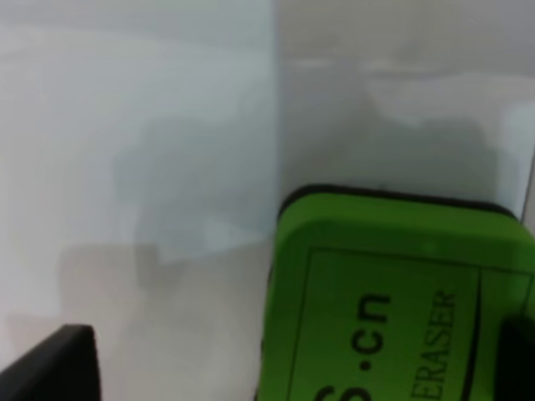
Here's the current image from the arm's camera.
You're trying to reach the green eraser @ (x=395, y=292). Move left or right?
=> right
